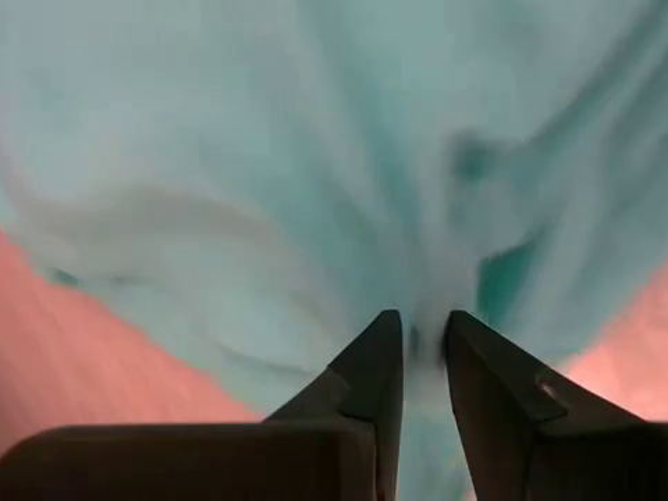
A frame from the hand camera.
Does the spot at pixel (503, 117) appear deeper in the image than the spot at pixel (226, 276)? Answer in JSON.

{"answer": false}

Which of the spot at pixel (31, 425) and the spot at pixel (482, 112) is at the front, depth-wise? Answer in JSON.

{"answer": "spot at pixel (482, 112)"}

Given 2 in, is the spot at pixel (653, 103) nearer the camera than that? Answer in JSON.

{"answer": false}

Which is further off, the spot at pixel (100, 221) or the spot at pixel (454, 156)? Answer in JSON.

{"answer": "spot at pixel (100, 221)"}

